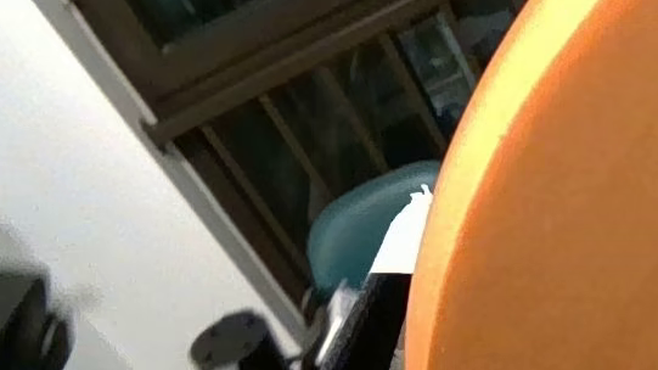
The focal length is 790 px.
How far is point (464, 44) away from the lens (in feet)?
4.926

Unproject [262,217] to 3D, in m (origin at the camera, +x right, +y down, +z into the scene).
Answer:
(-0.125, 0.070, 1.644)

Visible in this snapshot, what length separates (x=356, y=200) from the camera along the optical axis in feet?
4.873

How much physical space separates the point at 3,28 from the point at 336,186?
613 mm

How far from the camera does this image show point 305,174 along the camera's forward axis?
1608 millimetres

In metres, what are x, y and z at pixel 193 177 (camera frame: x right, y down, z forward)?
(-0.247, -0.009, 1.606)

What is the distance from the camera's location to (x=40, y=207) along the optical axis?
1.558 m

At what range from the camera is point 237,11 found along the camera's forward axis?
151.8 centimetres

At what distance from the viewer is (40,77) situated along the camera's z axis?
1.468m

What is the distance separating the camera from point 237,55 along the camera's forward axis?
5.043 feet

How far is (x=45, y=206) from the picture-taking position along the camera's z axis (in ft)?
5.109

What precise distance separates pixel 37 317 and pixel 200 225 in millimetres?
1385

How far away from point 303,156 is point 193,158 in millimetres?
204

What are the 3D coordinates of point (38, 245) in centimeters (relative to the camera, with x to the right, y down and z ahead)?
(-51.9, 11.8, 158.8)

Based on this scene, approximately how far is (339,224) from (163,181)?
32.6 centimetres

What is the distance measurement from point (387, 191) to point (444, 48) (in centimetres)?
29.8

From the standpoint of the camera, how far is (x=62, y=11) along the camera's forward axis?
4.859 feet
